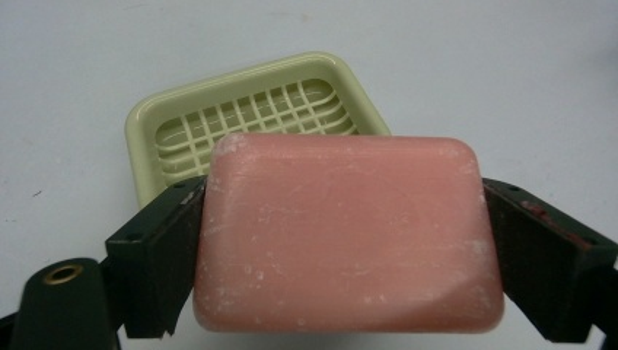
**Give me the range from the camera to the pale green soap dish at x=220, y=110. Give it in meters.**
About 0.179 metres.

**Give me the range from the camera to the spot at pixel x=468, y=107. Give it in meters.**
About 0.211 metres.

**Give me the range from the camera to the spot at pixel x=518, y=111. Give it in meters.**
About 0.211 metres.

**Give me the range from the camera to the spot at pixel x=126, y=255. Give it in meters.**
About 0.061 metres.

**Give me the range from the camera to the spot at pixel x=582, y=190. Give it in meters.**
About 0.186 metres.

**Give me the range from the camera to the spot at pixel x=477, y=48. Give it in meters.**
About 0.238 metres.

